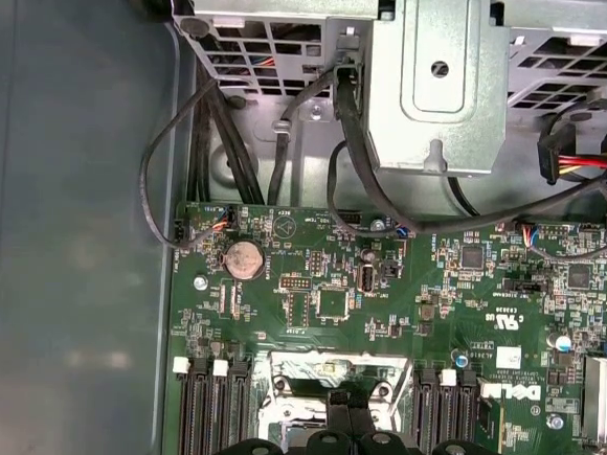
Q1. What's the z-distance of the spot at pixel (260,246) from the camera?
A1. 0.222 metres

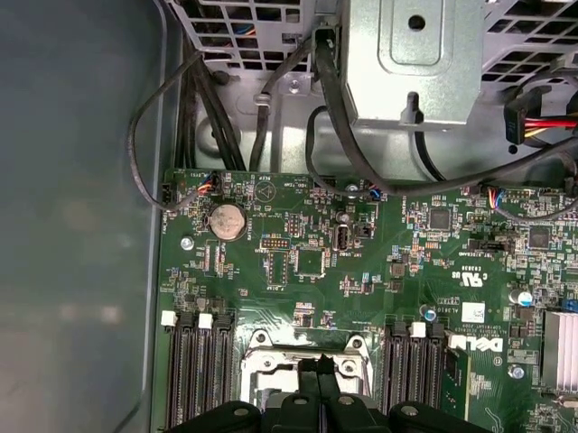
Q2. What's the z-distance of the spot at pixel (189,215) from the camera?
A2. 0.210 metres

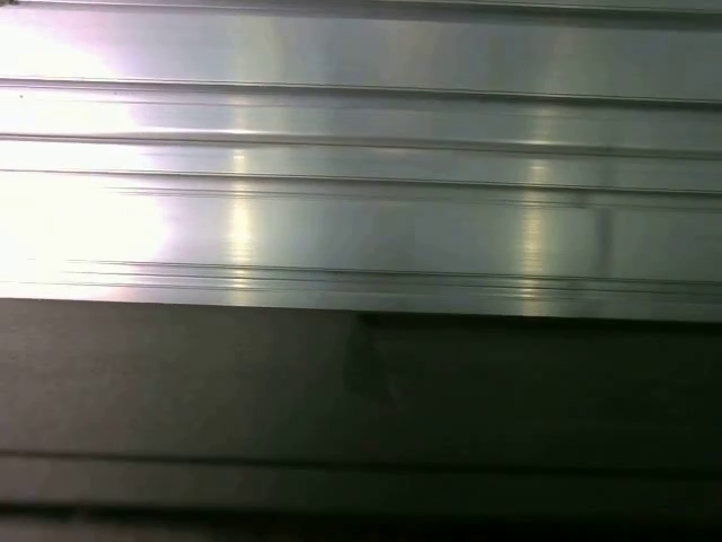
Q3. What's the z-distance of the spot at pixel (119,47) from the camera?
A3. 0.199 metres

